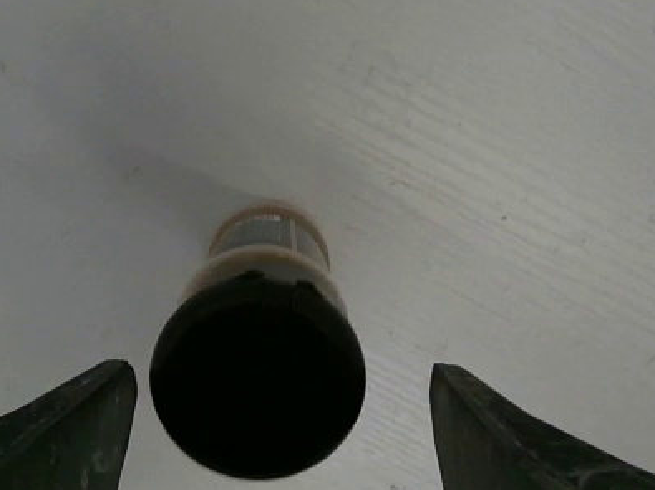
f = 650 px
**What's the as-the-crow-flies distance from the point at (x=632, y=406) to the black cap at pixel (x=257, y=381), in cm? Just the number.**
18.2

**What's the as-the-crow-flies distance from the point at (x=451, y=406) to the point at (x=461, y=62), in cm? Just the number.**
12.5

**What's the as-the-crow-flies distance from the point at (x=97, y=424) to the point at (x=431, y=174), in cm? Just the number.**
13.9

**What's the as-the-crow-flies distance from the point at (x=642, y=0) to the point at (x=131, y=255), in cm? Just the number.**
18.3

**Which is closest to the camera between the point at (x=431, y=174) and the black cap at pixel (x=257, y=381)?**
black cap at pixel (x=257, y=381)

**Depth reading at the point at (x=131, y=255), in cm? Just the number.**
21.9

